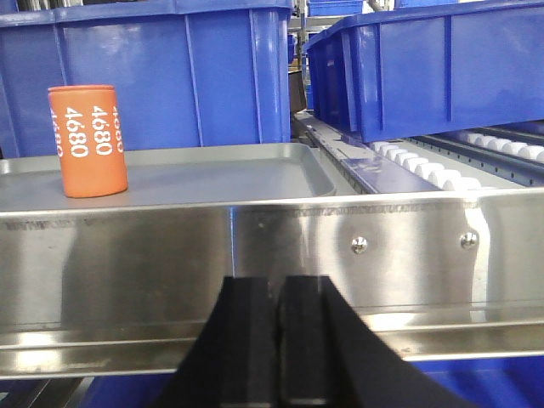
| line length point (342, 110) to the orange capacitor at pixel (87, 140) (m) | 0.464 |
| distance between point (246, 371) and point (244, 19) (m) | 0.428 |
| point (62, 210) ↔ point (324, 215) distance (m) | 0.123 |
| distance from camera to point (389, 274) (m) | 0.218 |
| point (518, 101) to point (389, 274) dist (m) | 0.536 |
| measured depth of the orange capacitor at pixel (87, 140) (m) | 0.317 |
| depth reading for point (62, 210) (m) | 0.191 |
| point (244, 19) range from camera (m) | 0.447 |
